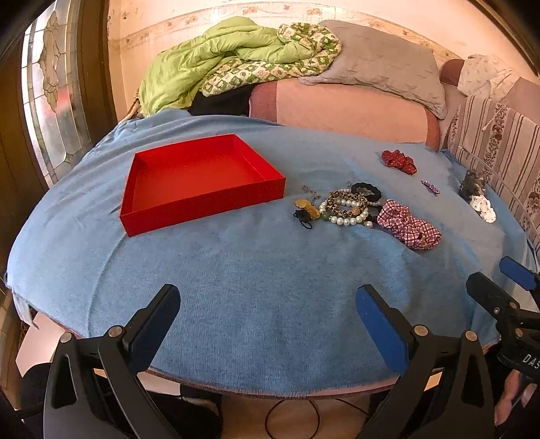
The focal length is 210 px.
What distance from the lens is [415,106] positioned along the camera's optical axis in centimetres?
59.2

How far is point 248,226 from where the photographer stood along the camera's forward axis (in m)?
0.264

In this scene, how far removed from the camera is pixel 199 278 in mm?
202

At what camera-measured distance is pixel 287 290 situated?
0.642ft

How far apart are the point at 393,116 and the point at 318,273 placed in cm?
75.9

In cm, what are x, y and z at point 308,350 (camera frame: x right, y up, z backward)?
(3.5, -10.7, -15.3)

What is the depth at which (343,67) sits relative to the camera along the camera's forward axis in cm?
54.8

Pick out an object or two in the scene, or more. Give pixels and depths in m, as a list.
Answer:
- blue cloth [253,287]: 0.197 m
- red-checked scrunchie [410,230]: 0.221 m
- small purple clip [430,186]: 0.373 m
- empty red tray [203,182]: 0.340 m
- red dotted scrunchie [398,161]: 0.413 m

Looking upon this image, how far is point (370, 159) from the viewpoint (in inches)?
18.32

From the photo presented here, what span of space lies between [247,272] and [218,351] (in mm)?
87

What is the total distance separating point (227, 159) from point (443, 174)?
24.31 inches

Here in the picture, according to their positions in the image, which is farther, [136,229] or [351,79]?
[351,79]

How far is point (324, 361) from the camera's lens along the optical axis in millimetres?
145

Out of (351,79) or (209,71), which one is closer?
(351,79)

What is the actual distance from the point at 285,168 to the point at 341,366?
1.142 feet

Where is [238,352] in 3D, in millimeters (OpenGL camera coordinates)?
(-26, -108, -152)

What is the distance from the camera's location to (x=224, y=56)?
620 mm

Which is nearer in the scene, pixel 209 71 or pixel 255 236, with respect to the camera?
pixel 255 236
